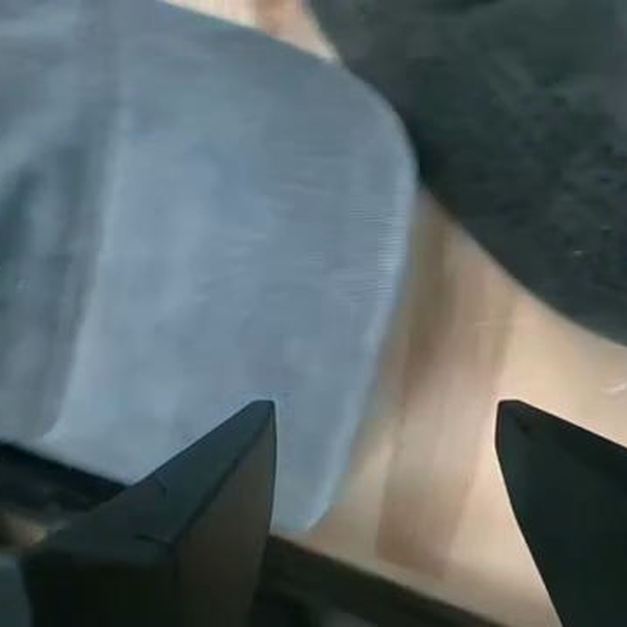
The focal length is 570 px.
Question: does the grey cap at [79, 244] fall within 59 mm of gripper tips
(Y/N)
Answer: N

